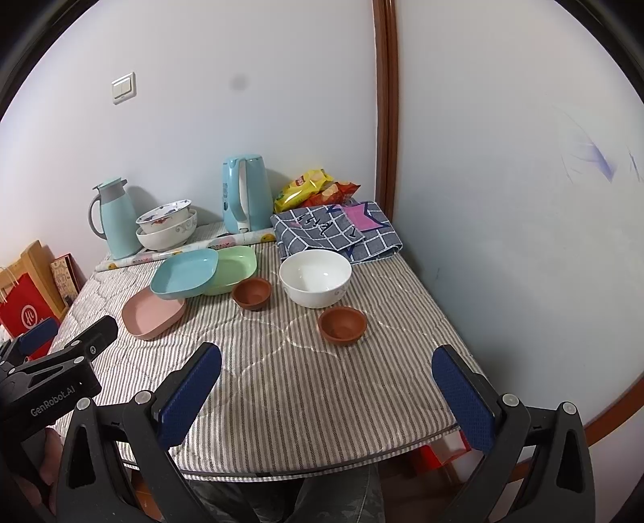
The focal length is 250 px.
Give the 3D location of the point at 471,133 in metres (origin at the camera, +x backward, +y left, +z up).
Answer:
(-0.373, -0.285, 0.281)

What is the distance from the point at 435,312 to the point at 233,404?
36.2 centimetres

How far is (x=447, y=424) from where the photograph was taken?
0.251 metres

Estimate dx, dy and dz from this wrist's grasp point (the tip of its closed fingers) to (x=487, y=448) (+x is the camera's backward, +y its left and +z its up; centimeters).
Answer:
(7.5, -5.2, -2.1)

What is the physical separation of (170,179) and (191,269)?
0.385 metres

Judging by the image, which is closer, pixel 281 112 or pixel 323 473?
pixel 323 473

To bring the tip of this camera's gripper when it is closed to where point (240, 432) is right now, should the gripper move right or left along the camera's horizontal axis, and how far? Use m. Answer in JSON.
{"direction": "left", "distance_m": 0.110}

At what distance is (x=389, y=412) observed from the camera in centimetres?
27.4

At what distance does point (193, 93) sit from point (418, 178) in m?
0.695

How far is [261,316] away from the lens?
1.344 feet

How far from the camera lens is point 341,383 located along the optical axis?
0.311 meters

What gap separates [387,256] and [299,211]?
23.5cm

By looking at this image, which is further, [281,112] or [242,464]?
[281,112]

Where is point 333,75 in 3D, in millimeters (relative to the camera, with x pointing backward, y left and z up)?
(-555, -15, 590)

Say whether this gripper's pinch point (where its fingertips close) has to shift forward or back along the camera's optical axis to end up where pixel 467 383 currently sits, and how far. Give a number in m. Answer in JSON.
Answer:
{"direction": "back", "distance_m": 0.054}

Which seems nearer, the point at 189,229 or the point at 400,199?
the point at 189,229

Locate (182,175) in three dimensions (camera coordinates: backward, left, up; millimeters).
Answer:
(-622, 447, 305)

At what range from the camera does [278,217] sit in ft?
1.857

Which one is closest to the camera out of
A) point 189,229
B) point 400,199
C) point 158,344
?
point 158,344

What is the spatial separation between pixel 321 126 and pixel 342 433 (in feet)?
2.462

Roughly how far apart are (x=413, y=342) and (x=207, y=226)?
0.666 m

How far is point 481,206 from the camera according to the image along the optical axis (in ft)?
1.336

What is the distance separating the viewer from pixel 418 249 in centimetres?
69.1

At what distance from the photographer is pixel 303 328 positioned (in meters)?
0.390

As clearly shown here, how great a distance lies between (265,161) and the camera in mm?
673

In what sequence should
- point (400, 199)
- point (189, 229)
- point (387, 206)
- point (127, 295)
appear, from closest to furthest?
point (127, 295)
point (189, 229)
point (400, 199)
point (387, 206)

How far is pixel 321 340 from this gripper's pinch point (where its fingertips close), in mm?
250
